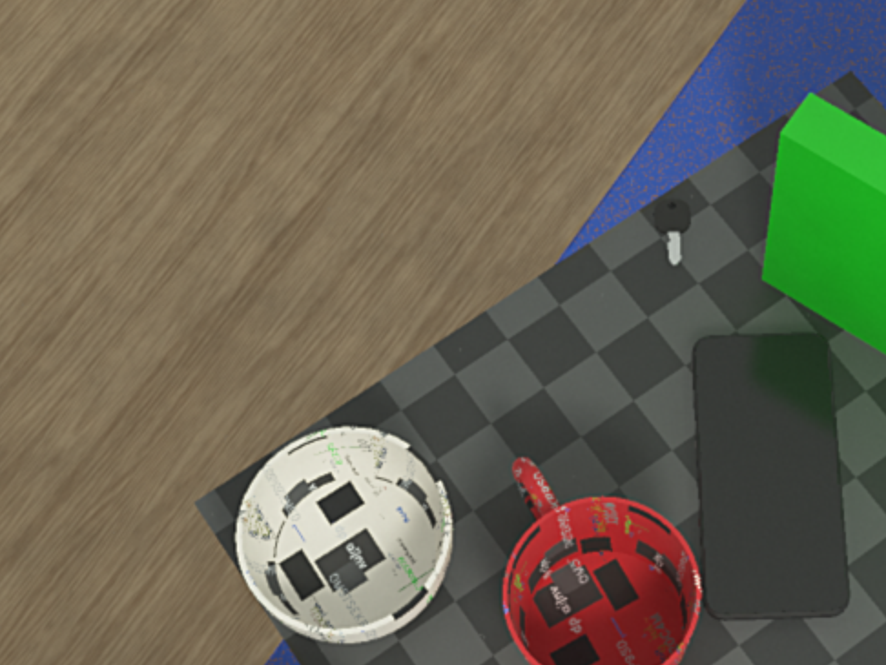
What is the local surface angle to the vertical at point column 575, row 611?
90°
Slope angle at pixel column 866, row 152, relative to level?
0°
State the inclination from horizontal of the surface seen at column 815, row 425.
0°
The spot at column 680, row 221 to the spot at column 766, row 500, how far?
0.17 m
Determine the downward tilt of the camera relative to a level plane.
67°
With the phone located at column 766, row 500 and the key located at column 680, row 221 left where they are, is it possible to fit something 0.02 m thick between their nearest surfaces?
Yes
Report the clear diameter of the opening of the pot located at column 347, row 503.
0.10 m
